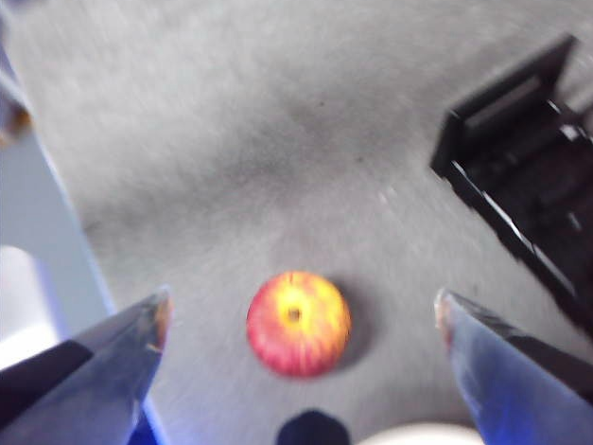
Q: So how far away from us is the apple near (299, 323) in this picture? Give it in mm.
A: 271
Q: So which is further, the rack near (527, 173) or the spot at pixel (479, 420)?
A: rack near (527, 173)
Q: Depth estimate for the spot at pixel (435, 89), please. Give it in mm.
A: 406
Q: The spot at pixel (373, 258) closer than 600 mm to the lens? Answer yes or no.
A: yes
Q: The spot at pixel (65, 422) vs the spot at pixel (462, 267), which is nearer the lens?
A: spot at pixel (65, 422)
